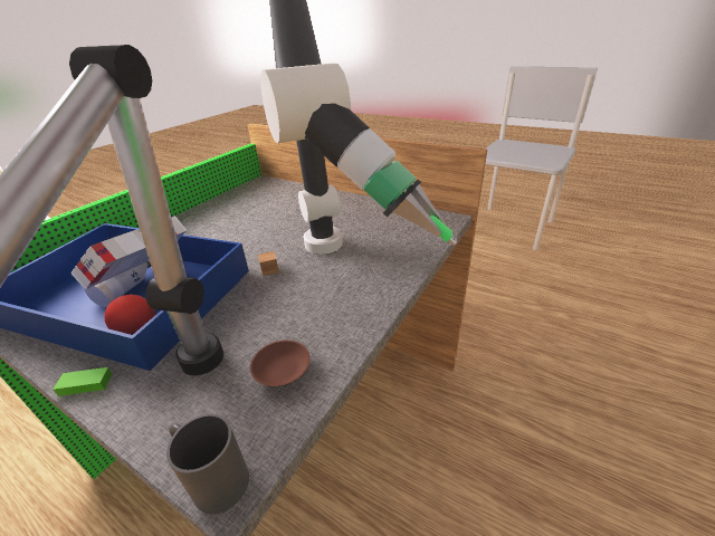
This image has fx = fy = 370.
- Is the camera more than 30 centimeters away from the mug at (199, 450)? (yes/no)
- Yes
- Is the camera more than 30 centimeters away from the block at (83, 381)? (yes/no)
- Yes
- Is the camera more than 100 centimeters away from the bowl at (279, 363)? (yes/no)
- No
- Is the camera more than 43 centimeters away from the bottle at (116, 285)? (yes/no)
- Yes
